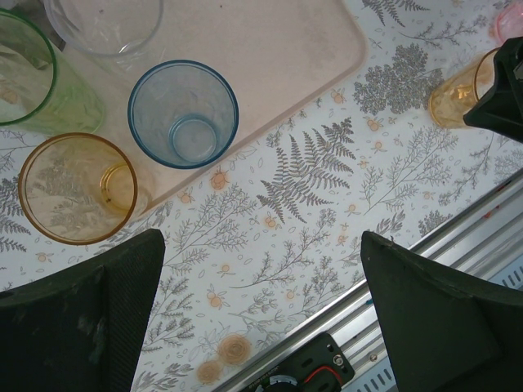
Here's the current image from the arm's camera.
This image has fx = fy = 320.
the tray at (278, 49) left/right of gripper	right
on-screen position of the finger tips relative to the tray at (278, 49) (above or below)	below
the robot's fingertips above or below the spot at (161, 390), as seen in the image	above
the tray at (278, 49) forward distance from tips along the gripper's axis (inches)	12.2
